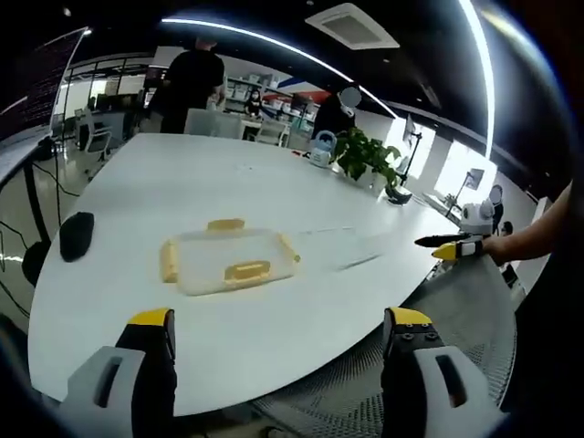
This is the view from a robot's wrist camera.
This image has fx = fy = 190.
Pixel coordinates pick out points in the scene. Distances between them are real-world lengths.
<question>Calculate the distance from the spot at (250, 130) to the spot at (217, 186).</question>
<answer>The distance is about 314 cm.</answer>
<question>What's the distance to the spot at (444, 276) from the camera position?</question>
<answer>30 cm from the camera.</answer>
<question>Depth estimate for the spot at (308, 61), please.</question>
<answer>The camera is 398 cm from the spot at (308, 61).</answer>
